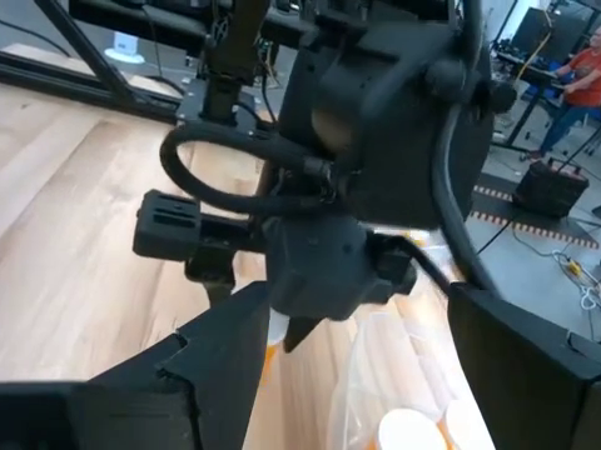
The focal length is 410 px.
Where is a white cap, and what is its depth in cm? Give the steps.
Location: (408, 431)
Edge pixels: (378, 429), (438, 429)
Size in pixels = 438 - 378 = 60 px
Actual size ~ 4.2 cm
Depth = focal length * actual size / size in pixels = 410 * 4.2 / 60 = 28.7 cm
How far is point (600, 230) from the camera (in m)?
3.758
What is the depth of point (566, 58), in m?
4.031
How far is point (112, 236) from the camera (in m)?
0.398
